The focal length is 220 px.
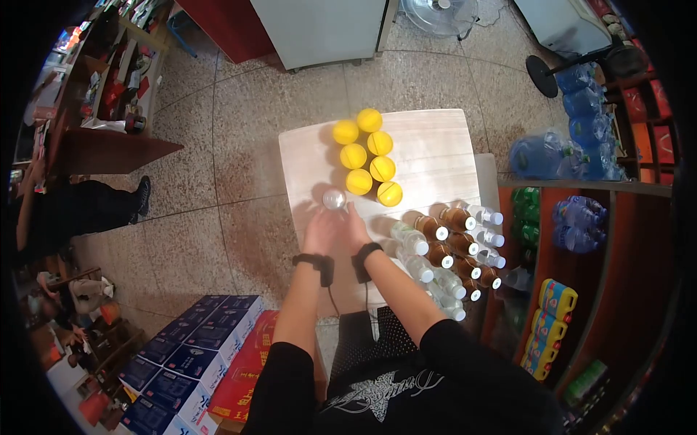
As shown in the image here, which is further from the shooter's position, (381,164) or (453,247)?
(453,247)

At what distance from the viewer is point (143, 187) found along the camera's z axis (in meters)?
1.097

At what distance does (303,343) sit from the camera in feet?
1.016

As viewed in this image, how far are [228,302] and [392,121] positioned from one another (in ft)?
4.214

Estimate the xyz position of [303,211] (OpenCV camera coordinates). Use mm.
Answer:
(-135, -20, 662)

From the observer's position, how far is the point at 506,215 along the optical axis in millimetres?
1013

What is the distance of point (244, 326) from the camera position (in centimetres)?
97.1

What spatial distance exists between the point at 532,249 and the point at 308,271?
1.300 m

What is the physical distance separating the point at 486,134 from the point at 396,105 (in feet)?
1.950

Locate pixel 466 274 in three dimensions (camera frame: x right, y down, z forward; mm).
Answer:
(354, 171, 591)

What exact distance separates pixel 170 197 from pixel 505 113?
7.646 ft

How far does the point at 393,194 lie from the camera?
0.540 metres

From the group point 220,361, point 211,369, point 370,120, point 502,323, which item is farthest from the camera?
point 502,323

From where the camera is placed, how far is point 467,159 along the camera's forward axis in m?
0.642

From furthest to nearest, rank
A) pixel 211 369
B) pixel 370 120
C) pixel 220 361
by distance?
1. pixel 220 361
2. pixel 211 369
3. pixel 370 120

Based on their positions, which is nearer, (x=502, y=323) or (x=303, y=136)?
(x=303, y=136)

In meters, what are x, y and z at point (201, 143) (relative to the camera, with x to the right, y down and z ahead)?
(-0.942, -0.479, 1.143)

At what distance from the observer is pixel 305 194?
661mm

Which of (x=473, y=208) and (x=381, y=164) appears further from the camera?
(x=473, y=208)

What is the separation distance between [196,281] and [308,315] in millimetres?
1348

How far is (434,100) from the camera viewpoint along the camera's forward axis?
110.7 centimetres

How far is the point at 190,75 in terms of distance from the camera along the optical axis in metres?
1.051

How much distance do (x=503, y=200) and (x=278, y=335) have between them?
122.9 cm
